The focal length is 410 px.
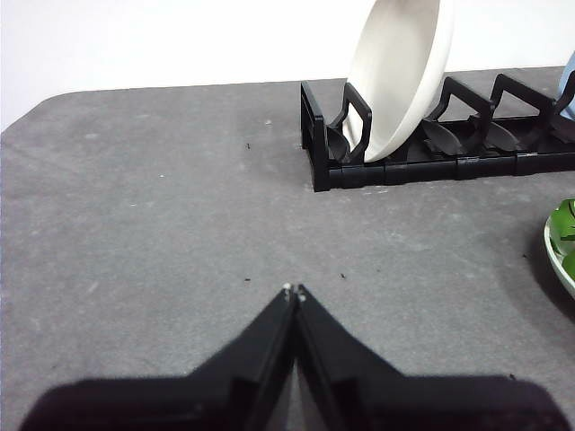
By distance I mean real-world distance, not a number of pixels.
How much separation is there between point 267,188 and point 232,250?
0.105 m

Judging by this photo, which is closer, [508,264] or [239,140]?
[508,264]

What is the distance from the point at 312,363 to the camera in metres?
0.089

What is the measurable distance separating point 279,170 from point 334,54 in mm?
376

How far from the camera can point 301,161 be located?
0.477 meters

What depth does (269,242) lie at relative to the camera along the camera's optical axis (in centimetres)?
34.8

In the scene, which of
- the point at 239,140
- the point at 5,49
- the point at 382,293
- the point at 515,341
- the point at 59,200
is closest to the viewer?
the point at 515,341

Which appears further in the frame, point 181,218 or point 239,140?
point 239,140

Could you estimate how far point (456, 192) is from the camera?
1.338 ft

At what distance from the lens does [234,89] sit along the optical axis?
2.338ft

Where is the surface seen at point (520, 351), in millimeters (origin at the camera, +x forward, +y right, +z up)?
(251, 139, -83)

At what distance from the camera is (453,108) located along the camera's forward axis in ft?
1.921

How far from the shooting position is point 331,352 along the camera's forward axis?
0.286ft

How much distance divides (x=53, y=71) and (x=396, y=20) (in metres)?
0.587

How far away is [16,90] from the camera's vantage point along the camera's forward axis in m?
0.712

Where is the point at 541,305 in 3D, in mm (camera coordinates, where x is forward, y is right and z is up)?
(281, 169, -62)

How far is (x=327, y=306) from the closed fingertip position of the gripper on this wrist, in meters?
0.160

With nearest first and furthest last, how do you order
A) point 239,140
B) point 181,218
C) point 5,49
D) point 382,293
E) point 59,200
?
point 382,293, point 181,218, point 59,200, point 239,140, point 5,49

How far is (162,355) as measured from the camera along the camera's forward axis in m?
0.256

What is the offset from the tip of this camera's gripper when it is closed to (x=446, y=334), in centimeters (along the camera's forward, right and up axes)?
(13.1, 9.8, -4.9)

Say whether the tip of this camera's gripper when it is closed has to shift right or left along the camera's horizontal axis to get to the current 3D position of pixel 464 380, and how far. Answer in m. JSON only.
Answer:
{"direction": "right", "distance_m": 0.024}

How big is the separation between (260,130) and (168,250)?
26.5cm

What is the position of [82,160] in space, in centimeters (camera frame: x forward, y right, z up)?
(49.1, -25.4, 6.7)

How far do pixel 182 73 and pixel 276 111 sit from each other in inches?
8.94

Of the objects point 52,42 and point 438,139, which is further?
point 52,42

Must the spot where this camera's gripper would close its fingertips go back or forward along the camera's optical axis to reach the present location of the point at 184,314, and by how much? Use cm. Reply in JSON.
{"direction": "forward", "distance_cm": 15.0}

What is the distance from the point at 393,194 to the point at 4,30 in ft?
2.247
